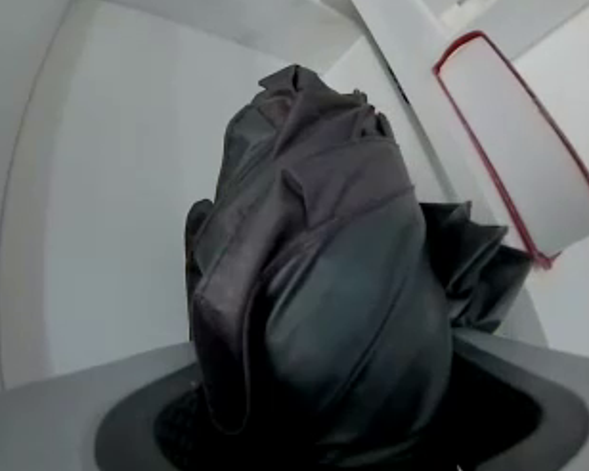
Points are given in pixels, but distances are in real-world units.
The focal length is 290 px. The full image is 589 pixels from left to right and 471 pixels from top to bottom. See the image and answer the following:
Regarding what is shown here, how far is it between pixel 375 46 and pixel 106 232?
1.004ft

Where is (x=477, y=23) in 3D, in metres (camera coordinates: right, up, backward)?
(0.350, 0.415, -0.402)

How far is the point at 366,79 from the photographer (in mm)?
282

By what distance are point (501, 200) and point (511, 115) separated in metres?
0.056

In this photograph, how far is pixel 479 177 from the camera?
0.145 meters

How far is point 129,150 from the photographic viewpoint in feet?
0.585

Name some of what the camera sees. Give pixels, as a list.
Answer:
- black folded fabric umbrella (314, 284)

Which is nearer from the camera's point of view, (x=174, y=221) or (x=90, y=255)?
(x=90, y=255)

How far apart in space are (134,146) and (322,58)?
24.5 cm

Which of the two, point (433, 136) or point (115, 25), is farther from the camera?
point (115, 25)

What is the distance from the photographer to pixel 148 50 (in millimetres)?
206

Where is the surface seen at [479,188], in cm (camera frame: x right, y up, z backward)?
(10.4, 2.4, -14.0)

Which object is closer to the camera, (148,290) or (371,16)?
(148,290)

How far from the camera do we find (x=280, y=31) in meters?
0.265

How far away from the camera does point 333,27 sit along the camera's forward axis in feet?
0.891

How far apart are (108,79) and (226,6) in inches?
5.28

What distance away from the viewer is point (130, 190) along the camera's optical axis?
0.172 metres

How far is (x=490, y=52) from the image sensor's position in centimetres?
14.5
